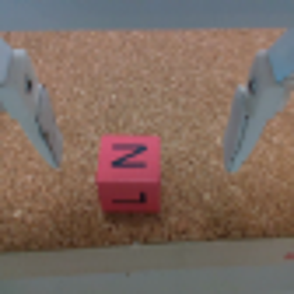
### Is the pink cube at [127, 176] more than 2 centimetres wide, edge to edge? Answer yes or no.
Yes

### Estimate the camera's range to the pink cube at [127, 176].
Measured from the camera, the pink cube at [127, 176] is 19.5 centimetres away.

